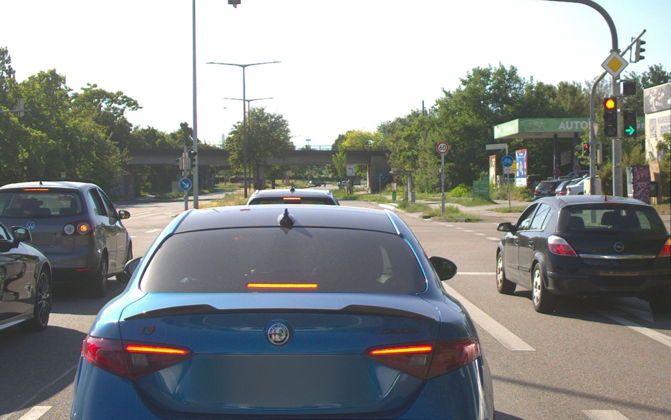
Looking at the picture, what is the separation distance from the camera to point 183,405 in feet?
15.1

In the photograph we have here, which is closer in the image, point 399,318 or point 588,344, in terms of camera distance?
point 399,318

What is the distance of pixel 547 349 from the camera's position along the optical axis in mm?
11547

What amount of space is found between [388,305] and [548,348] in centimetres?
695

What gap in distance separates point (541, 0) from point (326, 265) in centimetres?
2069

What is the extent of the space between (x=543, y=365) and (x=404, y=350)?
19.5 feet

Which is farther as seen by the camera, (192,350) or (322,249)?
(322,249)

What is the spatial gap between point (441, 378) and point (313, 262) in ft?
2.20

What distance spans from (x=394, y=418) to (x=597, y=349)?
7.33m

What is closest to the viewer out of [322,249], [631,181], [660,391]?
[322,249]

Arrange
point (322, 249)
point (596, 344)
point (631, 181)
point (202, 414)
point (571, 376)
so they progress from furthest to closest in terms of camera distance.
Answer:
1. point (631, 181)
2. point (596, 344)
3. point (571, 376)
4. point (322, 249)
5. point (202, 414)

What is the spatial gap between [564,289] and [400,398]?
9.83 m

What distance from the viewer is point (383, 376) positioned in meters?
4.65

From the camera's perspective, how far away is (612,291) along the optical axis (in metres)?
14.1

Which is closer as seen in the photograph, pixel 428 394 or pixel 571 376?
pixel 428 394

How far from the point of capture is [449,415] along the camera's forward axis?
182 inches

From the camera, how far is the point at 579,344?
11.9 m

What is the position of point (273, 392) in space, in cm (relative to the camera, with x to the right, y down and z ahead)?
(-23, 71, 458)

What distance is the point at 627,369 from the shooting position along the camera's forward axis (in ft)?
33.7

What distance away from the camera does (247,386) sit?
15.1 ft

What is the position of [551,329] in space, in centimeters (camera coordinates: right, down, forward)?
(239, 135, 1313)

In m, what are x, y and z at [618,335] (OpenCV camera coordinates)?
(3.01, 1.36, 12.64)

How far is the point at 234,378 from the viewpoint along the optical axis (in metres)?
4.44
